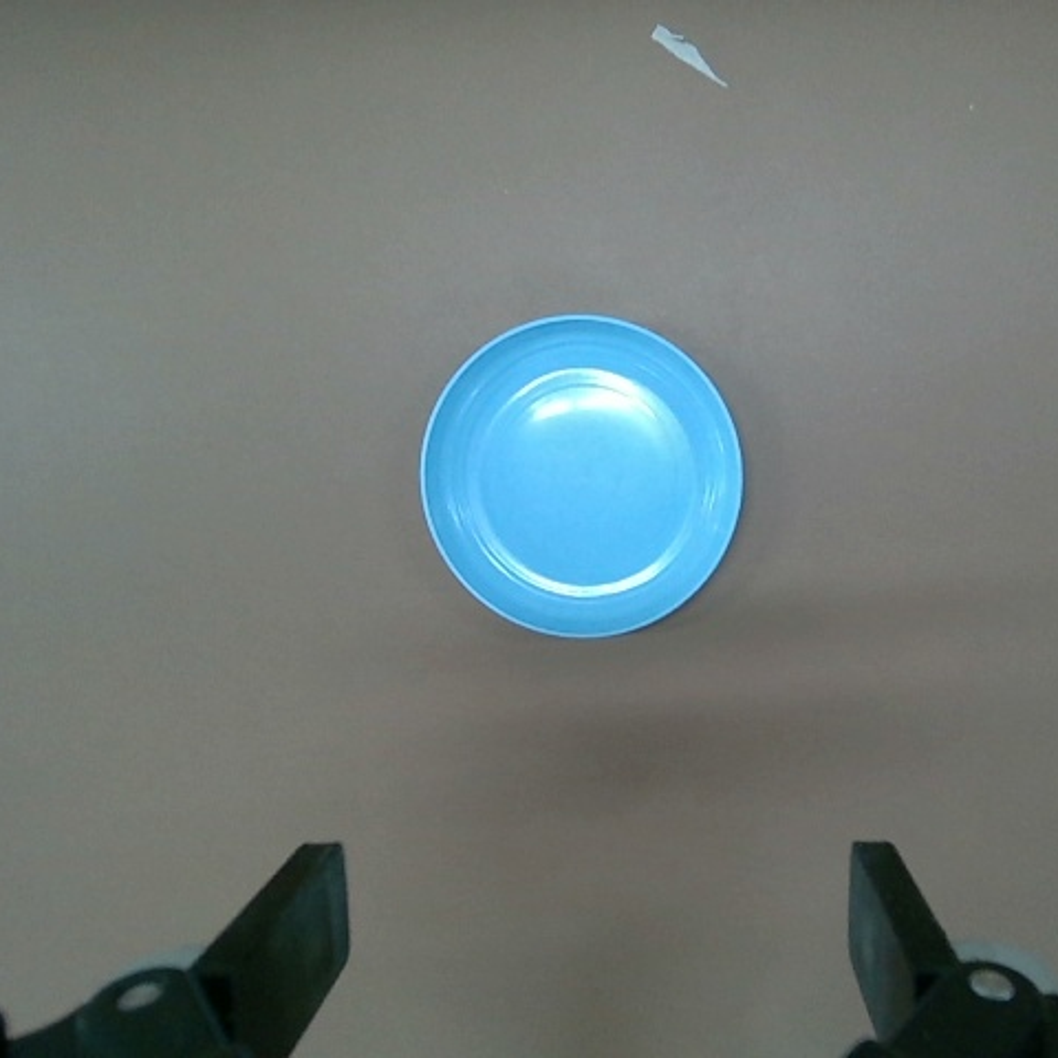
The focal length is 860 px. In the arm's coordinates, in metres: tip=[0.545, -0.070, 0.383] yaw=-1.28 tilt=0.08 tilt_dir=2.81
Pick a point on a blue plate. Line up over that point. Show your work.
Blue plate: pixel (583, 450)
Where the gripper would land: (667, 543)
Gap right in the image ≈ -0.052 m
Gap up in the image ≈ 0.059 m
Image right, in the arm's axes = (cos(yaw), sin(yaw)) = (cos(-1.28), sin(-1.28)) = (0.287, -0.958)
Image up, in the arm's axes = (-sin(yaw), cos(yaw)) = (0.958, 0.287)
Move = gap right × image right + gap up × image up = -0.052 × (0.287, -0.958) + 0.059 × (0.958, 0.287) = (0.042, 0.067) m
Target = tip + move = (0.545, -0.070) + (0.042, 0.067) = (0.587, -0.003) m
Distance to move = √(0.042² + 0.067²) = 0.079 m
Lined up before the move (within 0.02 m)? 0.079 ≥ 0.02, so no
